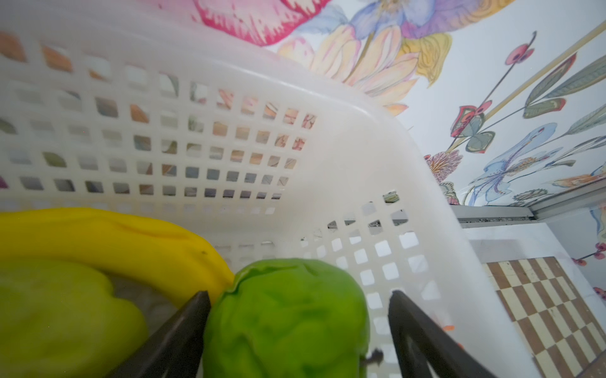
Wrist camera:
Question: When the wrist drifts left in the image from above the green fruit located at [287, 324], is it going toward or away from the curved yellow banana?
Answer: Toward

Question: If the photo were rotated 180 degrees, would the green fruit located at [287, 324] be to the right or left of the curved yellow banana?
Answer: Left

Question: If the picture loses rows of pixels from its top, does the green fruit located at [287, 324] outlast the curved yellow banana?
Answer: Yes

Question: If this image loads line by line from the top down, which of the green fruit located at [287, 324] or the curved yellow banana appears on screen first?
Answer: The curved yellow banana

